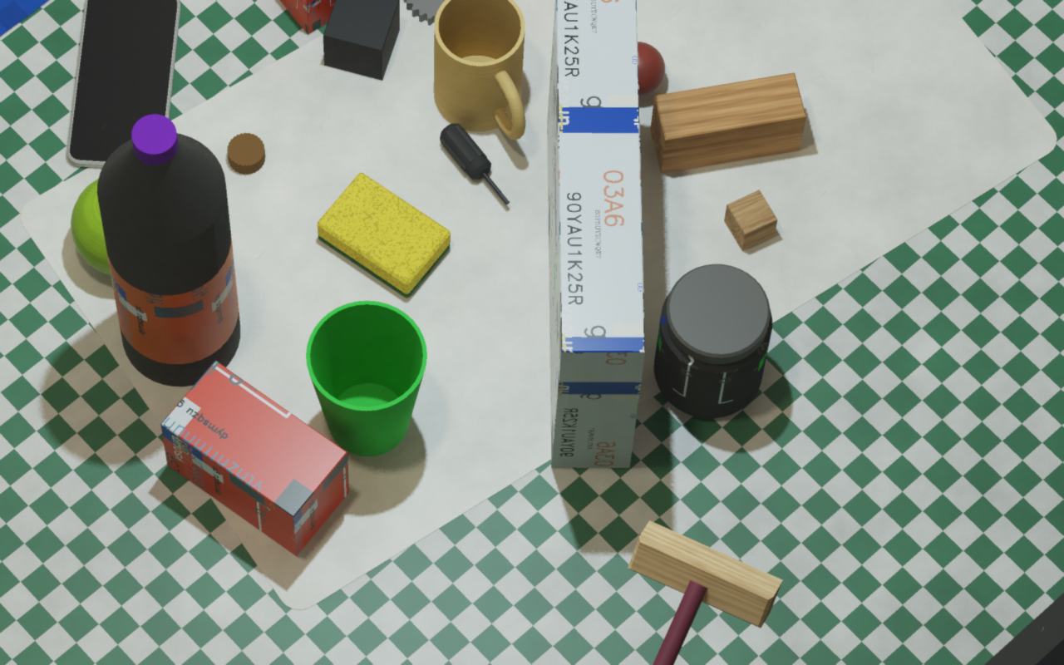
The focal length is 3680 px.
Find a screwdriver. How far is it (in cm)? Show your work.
Location: (468, 155)
Edges: (445, 127), (508, 203)
Size in the image = √((508 − 445)² + (203 − 127)²) = 99 px
Actual size ≈ 7.6 cm
Depth = focal length × actual size / size in the image = 3680 × 7.6 / 99 = 282.5 cm
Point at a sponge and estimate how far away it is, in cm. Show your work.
Location: (383, 234)
Edges: (335, 202), (433, 267)
Size in the image = √((433 − 335)² + (267 − 202)²) = 118 px
Actual size ≈ 8.9 cm
Depth = focal length × actual size / size in the image = 3680 × 8.9 / 118 = 277.6 cm
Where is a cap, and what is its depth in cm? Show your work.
Location: (246, 153)
Edges: (246, 133), (246, 174)
Size in the image = 174 − 133 = 41 px
Actual size ≈ 3.2 cm
Depth = focal length × actual size / size in the image = 3680 × 3.2 / 41 = 287.2 cm
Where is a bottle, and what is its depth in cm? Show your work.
Location: (169, 253)
Edges: (108, 260), (231, 240)
Size in the image = √((231 − 108)² + (260 − 240)²) = 125 px
Actual size ≈ 8.6 cm
Depth = focal length × actual size / size in the image = 3680 × 8.6 / 125 = 253.2 cm
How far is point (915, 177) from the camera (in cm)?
279.5
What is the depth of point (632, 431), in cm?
262.6
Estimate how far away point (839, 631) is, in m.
2.638
